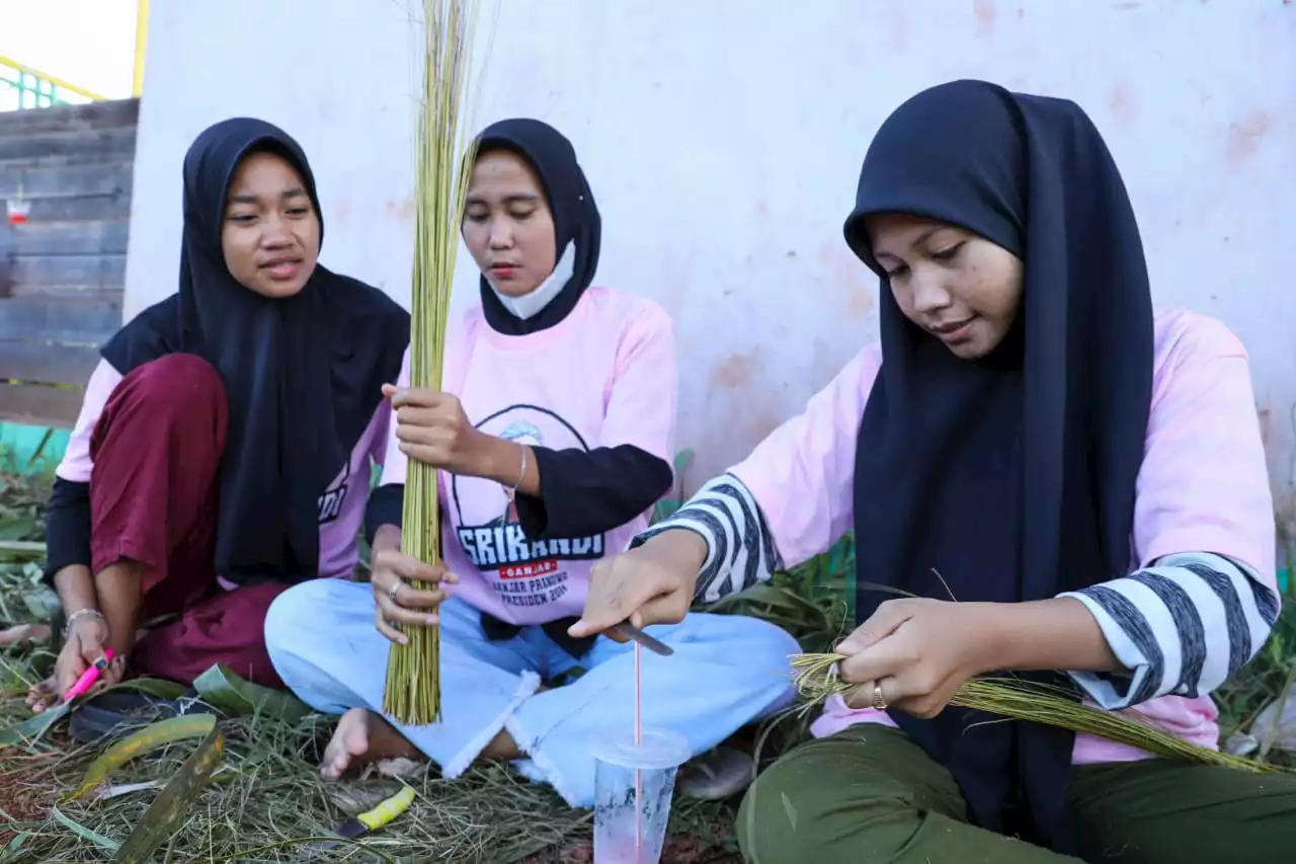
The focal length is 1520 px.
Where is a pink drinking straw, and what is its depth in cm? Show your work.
Location: (638, 743)
Endpoints: (638, 642), (638, 860)
Size in pixels = 860 - 642 = 218 px
Actual size ≈ 17.3 cm
Depth = focal length × actual size / size in pixels = 1520 × 17.3 / 218 = 120.6 cm
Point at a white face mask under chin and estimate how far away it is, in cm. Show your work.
Location: (541, 291)
Endpoints: (508, 310), (574, 263)
Size in pixels = √((574 - 508)² + (310 - 263)²) = 81 px
Actual size ≈ 8.8 cm
Depth = focal length × actual size / size in pixels = 1520 × 8.8 / 81 = 165.1 cm
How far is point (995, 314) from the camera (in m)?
1.232
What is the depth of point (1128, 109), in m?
1.863
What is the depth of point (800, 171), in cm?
206.3
